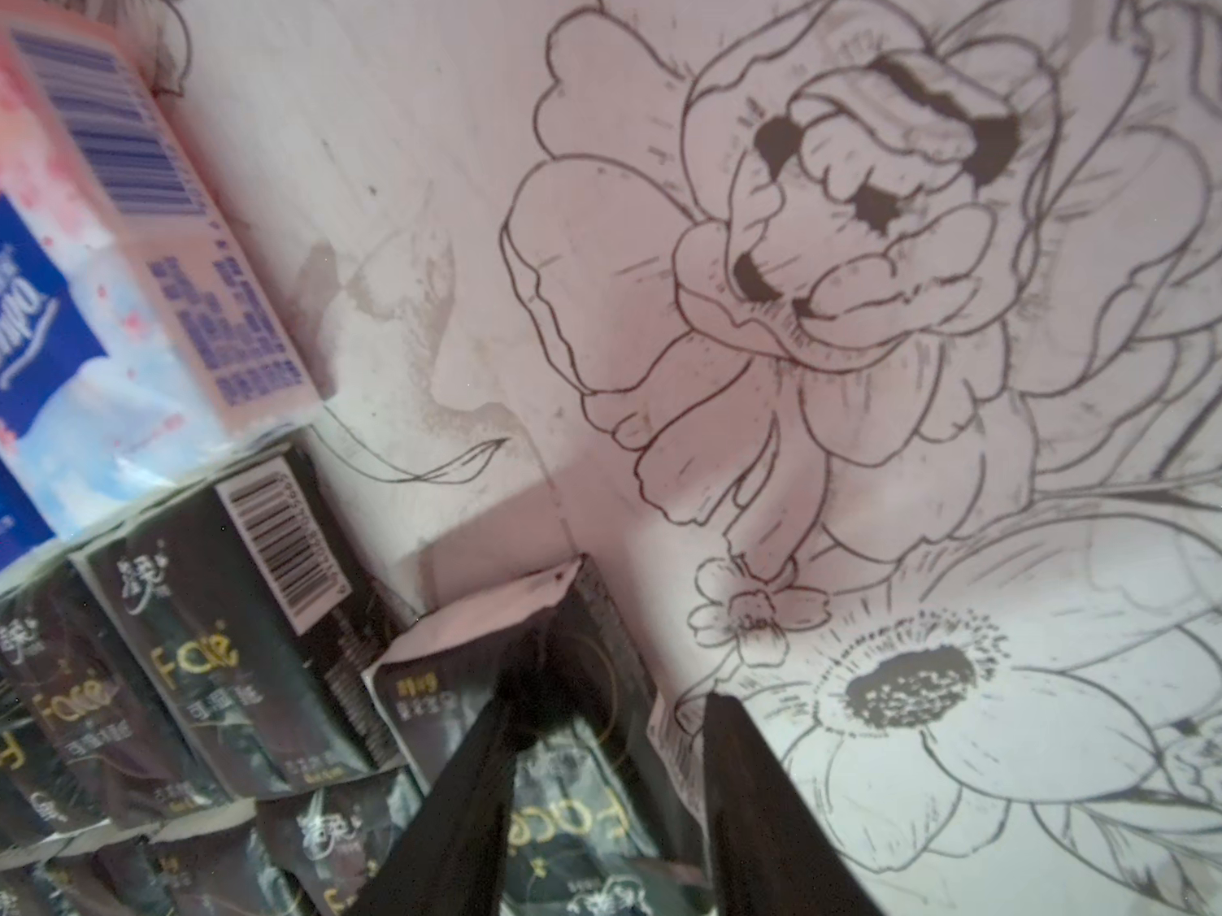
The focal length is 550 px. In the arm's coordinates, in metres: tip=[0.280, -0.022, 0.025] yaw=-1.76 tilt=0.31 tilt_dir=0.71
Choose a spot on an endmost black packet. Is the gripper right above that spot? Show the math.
Endmost black packet: at (568, 818)
Where the gripper would land: (614, 731)
Gap right in the image ≈ -0.006 m
Gap up in the image ≈ -0.013 m
Image right, in the arm's axes = (cos(yaw), sin(yaw)) = (cos(-1.76), sin(-1.76)) = (-0.188, -0.982)
Image up, in the arm's axes = (-sin(yaw), cos(yaw)) = (0.982, -0.188)
Move = gap right * image right + gap up * image up = -0.006 * (-0.188, -0.982) + (-0.013) * (0.982, -0.188) = (-0.012, 0.008) m
Target = tip + move = (0.280, -0.022) + (-0.012, 0.008) = (0.268, -0.014) m
Length of the move = sqrt((-0.012)^2 + 0.008^2) = 0.014 m
Lined up (within 0.02 m)? 0.014 < 0.02, so yes
